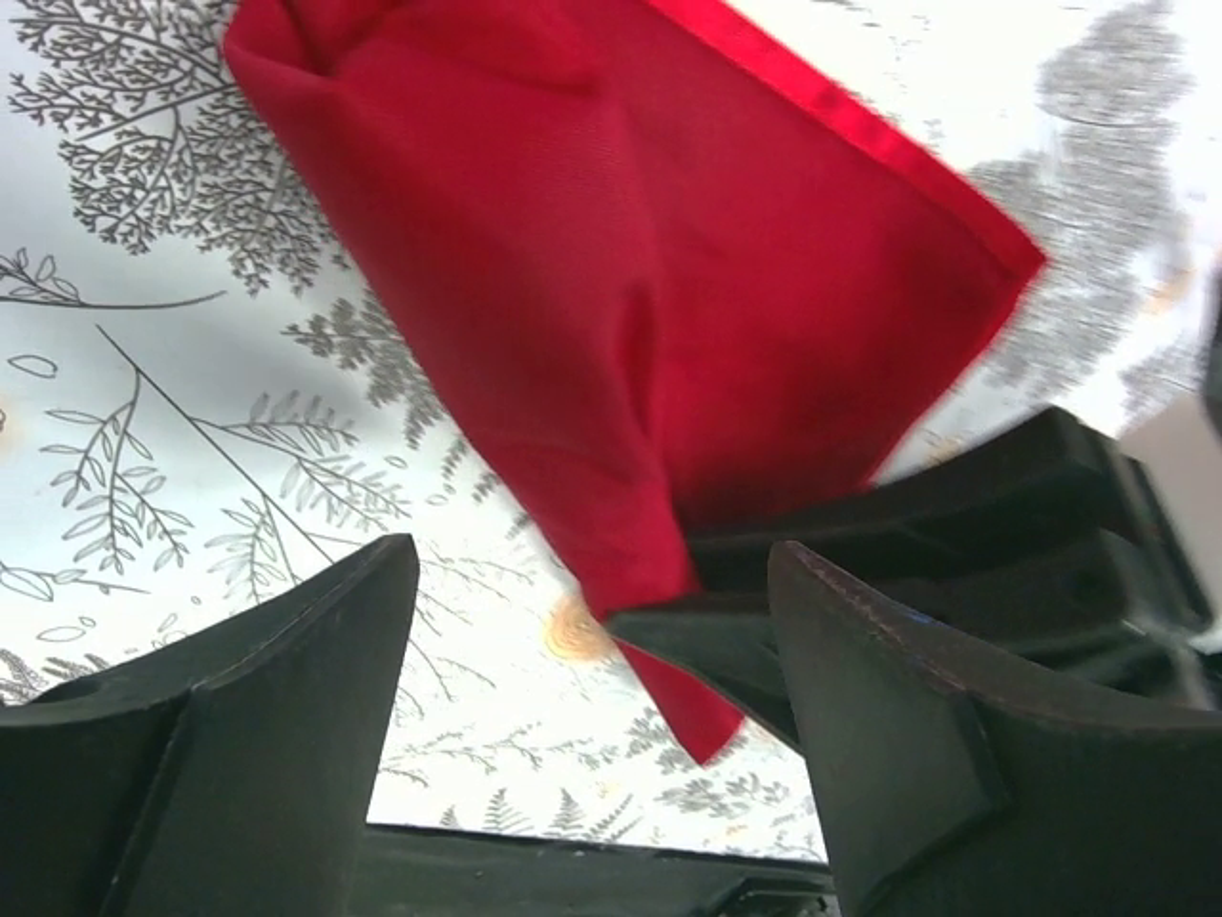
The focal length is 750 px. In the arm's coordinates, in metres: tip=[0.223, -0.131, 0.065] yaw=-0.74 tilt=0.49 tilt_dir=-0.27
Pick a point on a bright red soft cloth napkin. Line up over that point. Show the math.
Bright red soft cloth napkin: pixel (684, 287)
Spot straight below the gripper: (524, 455)
Error right in the image ≈ 0.045 m
Error up in the image ≈ 0.030 m
Image right, in the arm's axes = (cos(yaw), sin(yaw)) = (cos(-0.74), sin(-0.74)) = (0.738, -0.674)
Image up, in the arm's axes = (-sin(yaw), cos(yaw)) = (0.674, 0.738)
Move = error right × image right + error up × image up = 0.045 × (0.738, -0.674) + 0.030 × (0.674, 0.738) = (0.053, -0.008) m
New position = tip + move = (0.223, -0.131) + (0.053, -0.008) = (0.276, -0.139) m
Length of the move = √(0.053² + (-0.008)²) = 0.054 m
Lined up to begin with (within 0.02 m)? 0.054 ≥ 0.02, so no
